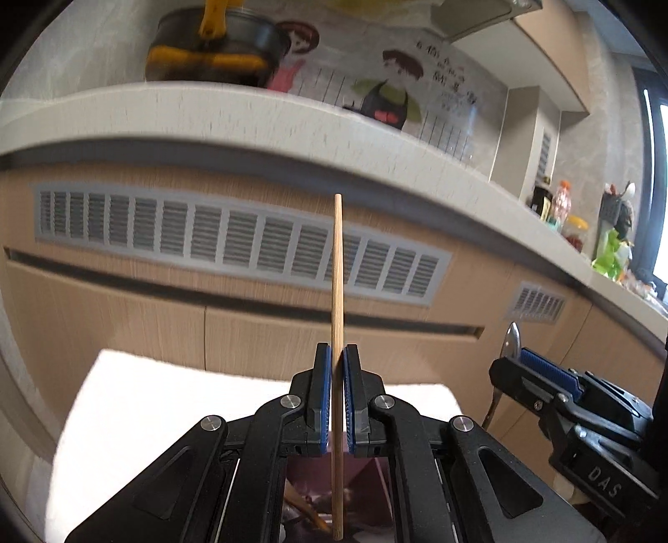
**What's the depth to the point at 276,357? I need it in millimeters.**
The depth is 322 millimeters.

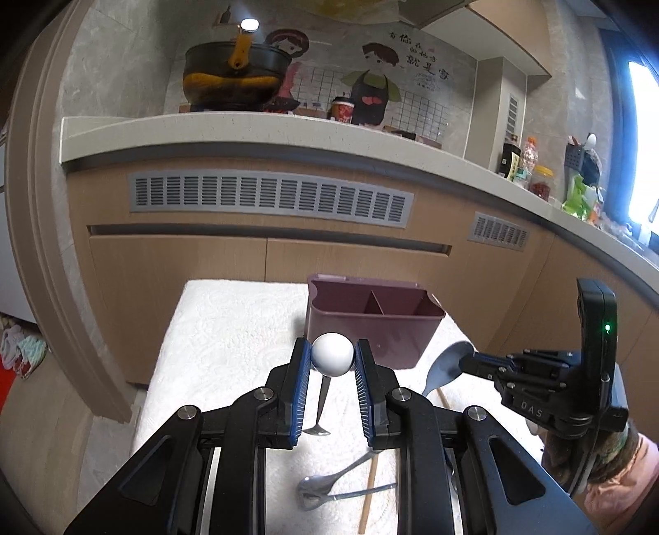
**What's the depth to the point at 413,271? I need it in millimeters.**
The depth is 595 millimeters.

